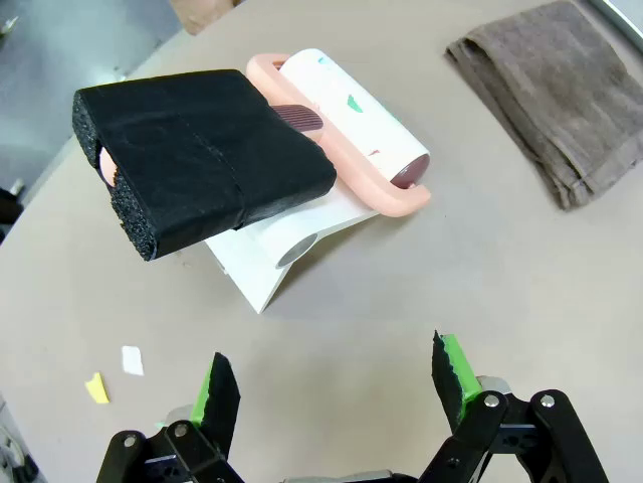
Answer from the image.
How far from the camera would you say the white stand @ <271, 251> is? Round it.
Around 16 centimetres.

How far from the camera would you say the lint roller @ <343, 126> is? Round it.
Around 19 centimetres.

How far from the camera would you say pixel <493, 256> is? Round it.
Around 23 centimetres.

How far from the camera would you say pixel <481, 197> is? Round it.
Around 24 centimetres.

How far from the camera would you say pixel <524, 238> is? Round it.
Around 23 centimetres.

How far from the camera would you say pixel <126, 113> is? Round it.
Around 11 centimetres.

